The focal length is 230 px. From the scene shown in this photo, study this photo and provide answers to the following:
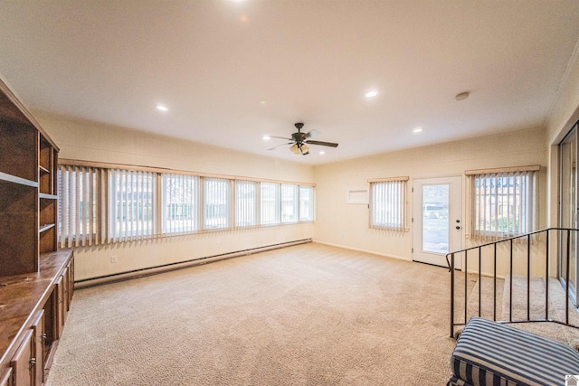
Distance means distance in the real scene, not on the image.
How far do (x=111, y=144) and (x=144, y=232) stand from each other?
1675mm

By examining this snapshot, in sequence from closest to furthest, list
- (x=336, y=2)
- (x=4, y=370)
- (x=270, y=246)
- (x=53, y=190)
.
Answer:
(x=4, y=370) < (x=336, y=2) < (x=53, y=190) < (x=270, y=246)

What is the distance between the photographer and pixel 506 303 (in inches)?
109

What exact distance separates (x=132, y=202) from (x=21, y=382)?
3401 millimetres

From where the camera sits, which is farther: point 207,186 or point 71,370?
point 207,186

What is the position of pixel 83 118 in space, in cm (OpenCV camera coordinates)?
(-320, -115, 350)

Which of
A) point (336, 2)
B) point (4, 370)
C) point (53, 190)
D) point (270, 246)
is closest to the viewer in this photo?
point (4, 370)

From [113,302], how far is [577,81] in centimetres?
571

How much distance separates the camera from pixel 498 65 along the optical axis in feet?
6.97

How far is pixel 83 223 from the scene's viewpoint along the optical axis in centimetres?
362

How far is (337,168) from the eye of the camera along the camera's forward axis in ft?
23.0

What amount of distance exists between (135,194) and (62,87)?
205 centimetres

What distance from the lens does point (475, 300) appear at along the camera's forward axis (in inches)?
126

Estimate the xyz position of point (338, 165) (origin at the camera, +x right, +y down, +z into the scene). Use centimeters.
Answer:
(153, -84, 698)

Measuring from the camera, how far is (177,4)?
1484mm

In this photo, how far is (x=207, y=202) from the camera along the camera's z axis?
5191 mm

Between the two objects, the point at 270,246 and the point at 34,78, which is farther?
the point at 270,246

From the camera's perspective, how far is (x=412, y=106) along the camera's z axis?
9.91ft

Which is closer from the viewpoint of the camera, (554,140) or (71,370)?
(71,370)

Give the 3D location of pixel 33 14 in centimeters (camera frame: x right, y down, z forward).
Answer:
(-177, -124, 156)

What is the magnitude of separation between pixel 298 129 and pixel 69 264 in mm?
3565

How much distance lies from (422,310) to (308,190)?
16.6 ft

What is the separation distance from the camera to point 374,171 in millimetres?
6070
